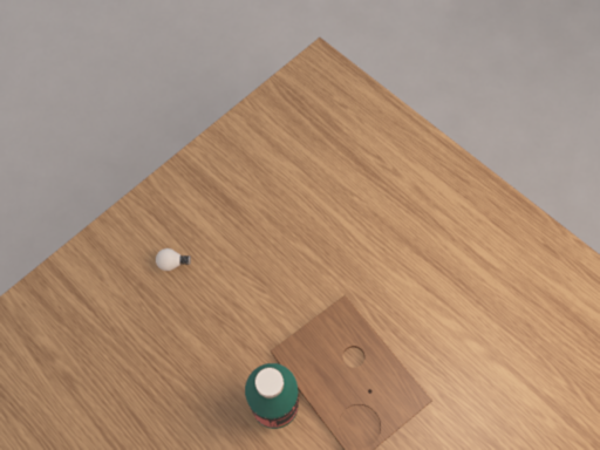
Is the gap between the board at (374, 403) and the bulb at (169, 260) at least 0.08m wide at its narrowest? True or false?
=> True
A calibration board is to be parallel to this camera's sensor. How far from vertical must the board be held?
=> ~66°
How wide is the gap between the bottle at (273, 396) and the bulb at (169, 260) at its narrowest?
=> ~0.19m
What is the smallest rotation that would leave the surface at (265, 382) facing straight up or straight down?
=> ~0°
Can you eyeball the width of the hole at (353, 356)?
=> ~0.03m
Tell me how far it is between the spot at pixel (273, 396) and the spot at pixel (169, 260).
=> ~0.28m
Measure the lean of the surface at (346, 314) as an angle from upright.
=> ~90°
